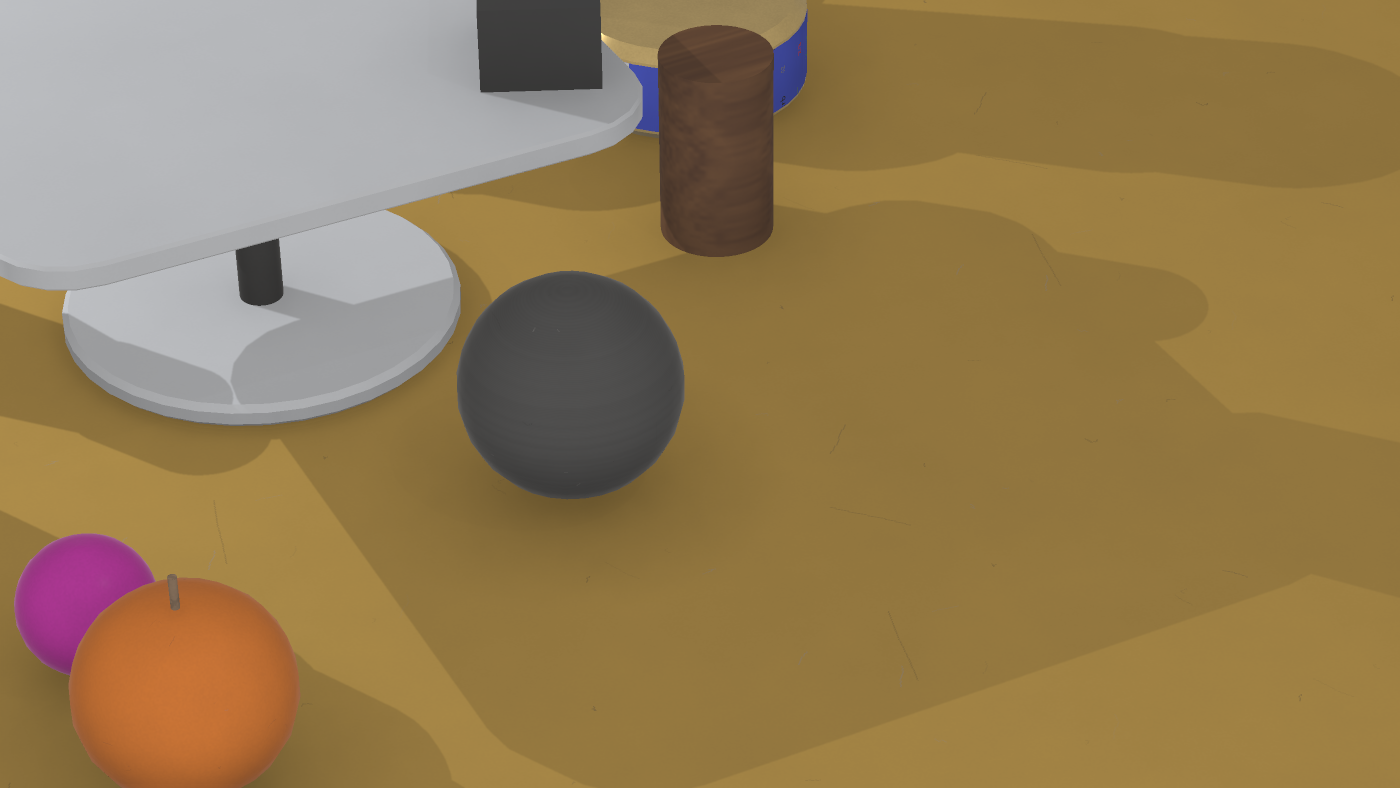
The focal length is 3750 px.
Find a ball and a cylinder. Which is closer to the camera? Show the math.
Ball: pixel (73, 592), depth ≈ 102.2 cm
Cylinder: pixel (716, 140), depth ≈ 119.4 cm
Depths: 102.2 < 119.4
Closer to the camera: ball
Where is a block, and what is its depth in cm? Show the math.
Pixel: (539, 45)
Edge pixels: (478, 46), (600, 43)
Size in pixels = sqrt((600 - 478)^2 + (46 - 43)^2) = 122 px
Real size ≈ 3.6 cm
Depth = focal length * real size / size in pixels = 3750 * 3.6 / 122 = 110.7 cm
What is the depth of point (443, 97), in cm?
111.9
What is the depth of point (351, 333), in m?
1.171
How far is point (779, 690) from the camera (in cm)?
103.9
